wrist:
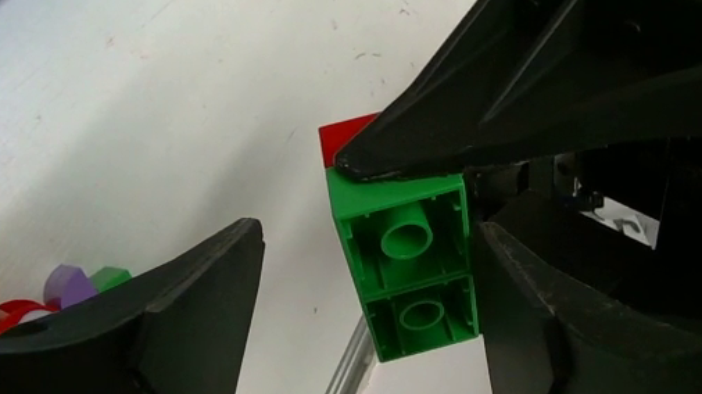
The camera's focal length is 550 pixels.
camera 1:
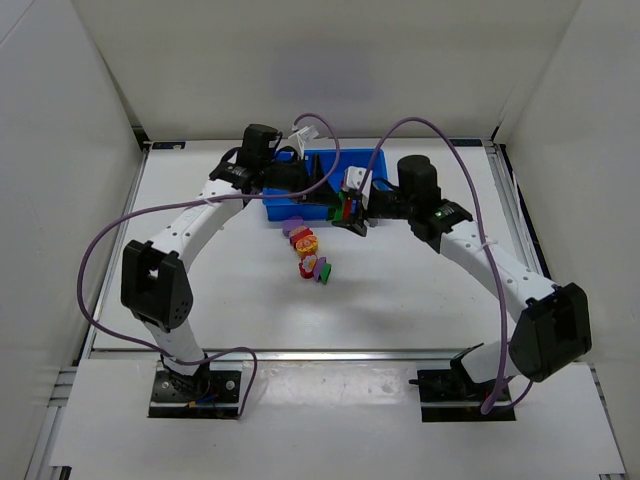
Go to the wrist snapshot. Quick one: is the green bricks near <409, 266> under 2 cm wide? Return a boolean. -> False
